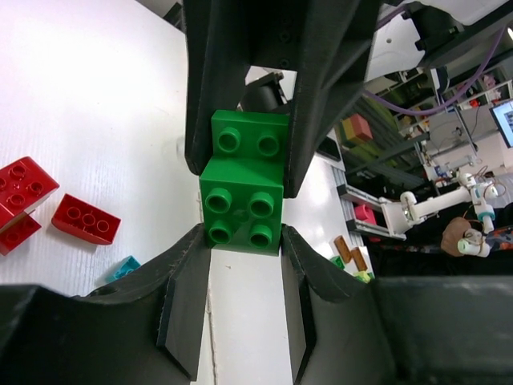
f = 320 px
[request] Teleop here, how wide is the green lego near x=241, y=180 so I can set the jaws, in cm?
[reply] 3.1 centimeters
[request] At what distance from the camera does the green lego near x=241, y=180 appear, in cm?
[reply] 11.7 centimeters
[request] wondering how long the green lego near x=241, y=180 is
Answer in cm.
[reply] 5.8 centimeters
